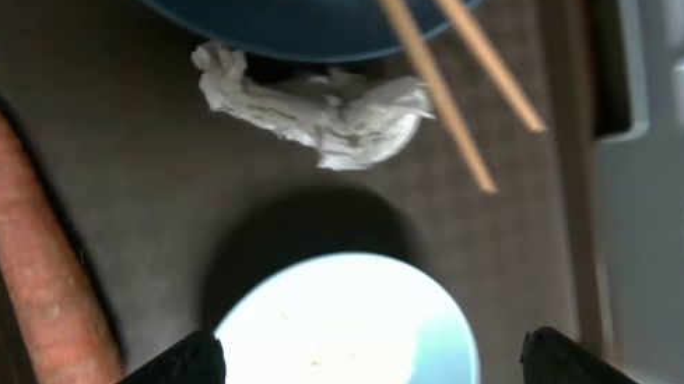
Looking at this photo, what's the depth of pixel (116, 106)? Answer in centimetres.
19.8

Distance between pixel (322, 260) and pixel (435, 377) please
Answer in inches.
3.5

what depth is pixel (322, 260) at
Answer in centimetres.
17.5

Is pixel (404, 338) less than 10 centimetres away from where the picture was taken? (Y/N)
N

